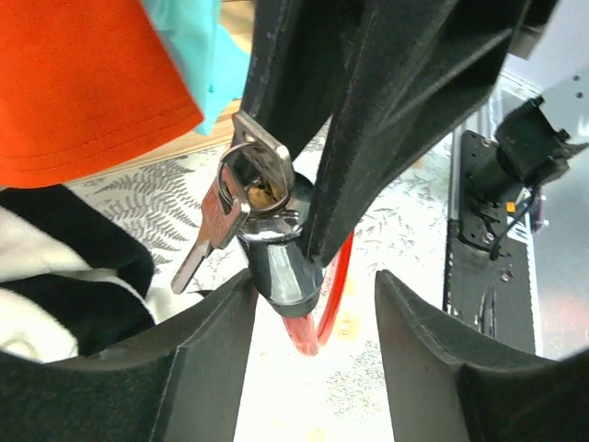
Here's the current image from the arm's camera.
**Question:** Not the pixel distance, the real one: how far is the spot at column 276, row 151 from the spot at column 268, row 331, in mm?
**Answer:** 302mm

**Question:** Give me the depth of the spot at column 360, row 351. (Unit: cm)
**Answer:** 38.4cm

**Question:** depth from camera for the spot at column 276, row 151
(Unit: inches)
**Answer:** 3.7in

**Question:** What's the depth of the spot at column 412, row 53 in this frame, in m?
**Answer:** 0.076m

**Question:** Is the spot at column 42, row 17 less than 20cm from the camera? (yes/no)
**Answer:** yes

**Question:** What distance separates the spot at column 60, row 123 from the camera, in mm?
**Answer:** 143mm

